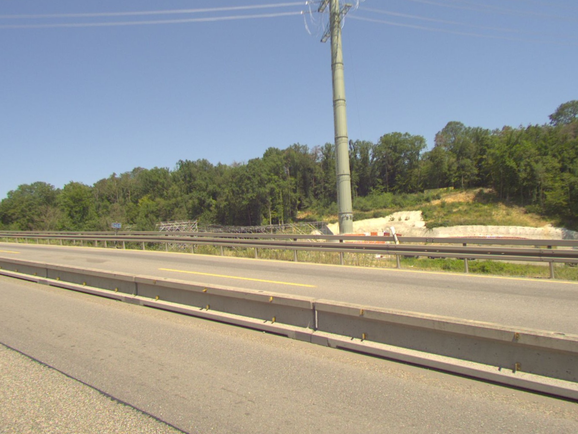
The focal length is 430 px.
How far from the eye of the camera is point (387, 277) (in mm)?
10775

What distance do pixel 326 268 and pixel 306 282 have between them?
299cm

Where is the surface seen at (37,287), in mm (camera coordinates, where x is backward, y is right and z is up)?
(-9893, -5929, -1613)

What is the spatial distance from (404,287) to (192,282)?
4.99m

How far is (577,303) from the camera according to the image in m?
7.34

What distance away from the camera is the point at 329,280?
10538mm

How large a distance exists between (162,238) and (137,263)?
4.99 meters

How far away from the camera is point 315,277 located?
11.0m

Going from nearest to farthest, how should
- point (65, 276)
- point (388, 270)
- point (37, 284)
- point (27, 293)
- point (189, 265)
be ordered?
point (27, 293) < point (65, 276) < point (37, 284) < point (388, 270) < point (189, 265)

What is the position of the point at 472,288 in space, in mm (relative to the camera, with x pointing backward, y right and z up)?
(-8822, 3739, -1420)

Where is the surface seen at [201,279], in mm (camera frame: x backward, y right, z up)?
(-10920, -2246, -1559)

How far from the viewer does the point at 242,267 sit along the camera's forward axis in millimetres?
13595

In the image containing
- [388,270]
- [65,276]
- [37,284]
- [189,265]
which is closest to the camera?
[65,276]

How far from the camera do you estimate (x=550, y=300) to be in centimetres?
761

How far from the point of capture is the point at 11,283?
420 inches

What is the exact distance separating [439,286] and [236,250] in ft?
41.1

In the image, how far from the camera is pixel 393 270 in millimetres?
12250

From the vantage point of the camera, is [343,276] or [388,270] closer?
[343,276]

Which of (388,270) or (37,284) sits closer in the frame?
(37,284)

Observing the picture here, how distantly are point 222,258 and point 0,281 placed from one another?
24.8 ft

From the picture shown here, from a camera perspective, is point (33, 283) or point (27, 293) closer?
point (27, 293)

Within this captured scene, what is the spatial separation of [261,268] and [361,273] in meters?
3.17

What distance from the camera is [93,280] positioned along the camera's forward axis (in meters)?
8.67
